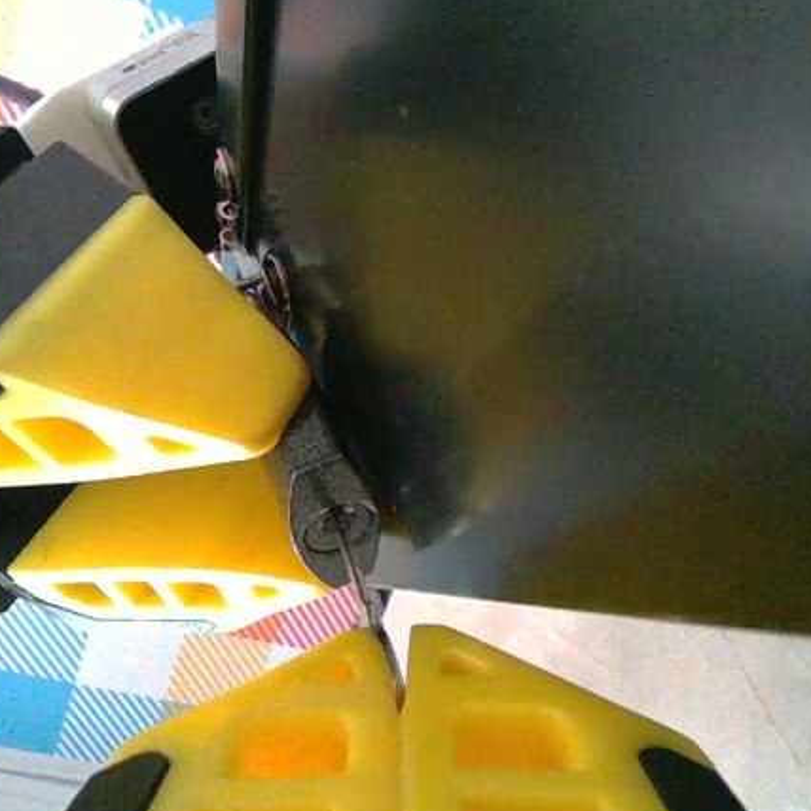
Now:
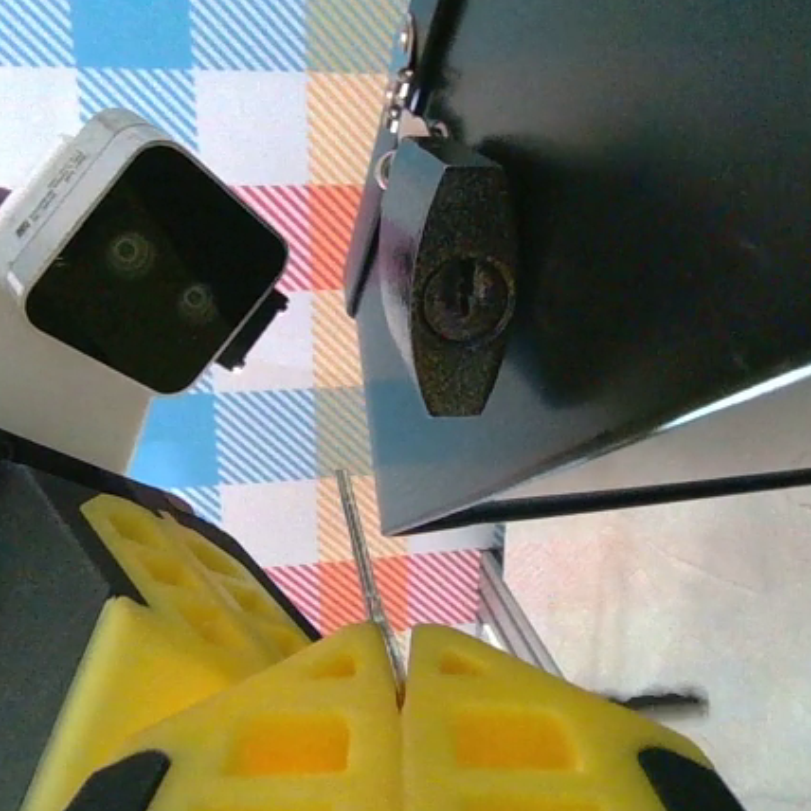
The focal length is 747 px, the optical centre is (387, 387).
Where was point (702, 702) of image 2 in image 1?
hidden
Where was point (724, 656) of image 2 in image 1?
hidden
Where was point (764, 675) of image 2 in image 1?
hidden
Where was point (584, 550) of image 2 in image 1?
[466, 606]
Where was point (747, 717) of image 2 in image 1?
hidden
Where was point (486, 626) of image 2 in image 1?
hidden
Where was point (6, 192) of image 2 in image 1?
[40, 97]
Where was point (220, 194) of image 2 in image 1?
moved
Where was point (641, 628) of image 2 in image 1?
hidden
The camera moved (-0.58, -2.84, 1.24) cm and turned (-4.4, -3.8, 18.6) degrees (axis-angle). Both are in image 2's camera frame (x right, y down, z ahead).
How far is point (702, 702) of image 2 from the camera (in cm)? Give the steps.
Same point in image 1: hidden, so can't triangulate
Depth by eye ≈ 36.8 cm
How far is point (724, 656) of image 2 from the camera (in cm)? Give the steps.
Same point in image 1: hidden, so can't triangulate
Depth by eye ≈ 34.8 cm
